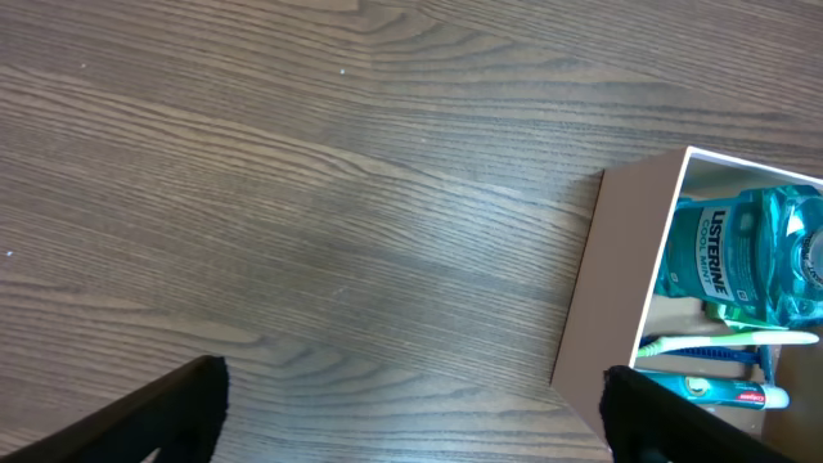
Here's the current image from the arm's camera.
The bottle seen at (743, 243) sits 23.0 centimetres from the camera.
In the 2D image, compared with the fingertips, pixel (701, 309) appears higher.
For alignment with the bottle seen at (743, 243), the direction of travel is right.
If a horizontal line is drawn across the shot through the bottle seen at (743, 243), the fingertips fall below it.
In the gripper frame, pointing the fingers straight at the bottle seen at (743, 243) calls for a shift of 18.5 centimetres to the right and 3.5 centimetres down.
